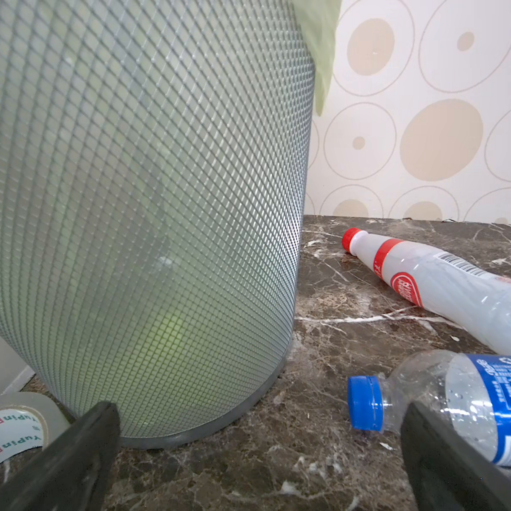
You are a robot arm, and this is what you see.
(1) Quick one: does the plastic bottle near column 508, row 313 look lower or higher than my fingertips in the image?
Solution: higher
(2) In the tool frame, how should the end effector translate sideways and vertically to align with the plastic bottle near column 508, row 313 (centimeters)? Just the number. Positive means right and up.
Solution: 18.3, -3.9
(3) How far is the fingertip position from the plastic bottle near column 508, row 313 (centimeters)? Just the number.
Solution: 21.4
